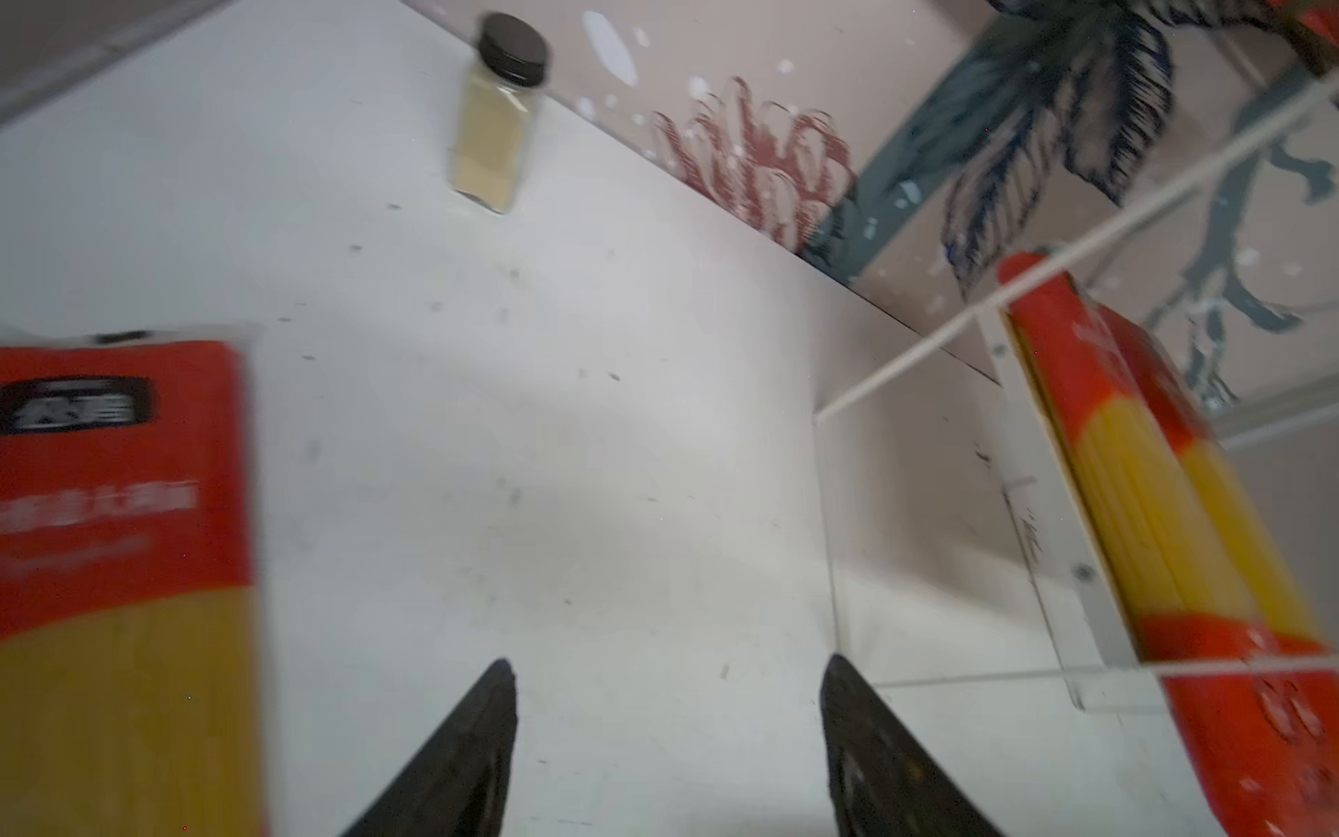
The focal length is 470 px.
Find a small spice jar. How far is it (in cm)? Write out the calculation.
Location: (509, 71)
Endpoints: (463, 103), (534, 121)
Apparent span = sqrt((534 - 463)**2 + (121 - 103)**2) = 73 px
Physical span ~ 4.4 cm
Distance from the camera = focal length * physical span / apparent span = 470 * 4.4 / 73 = 28.3 cm
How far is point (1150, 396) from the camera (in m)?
0.299
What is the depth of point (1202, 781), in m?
0.184
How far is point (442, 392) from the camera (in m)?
0.274
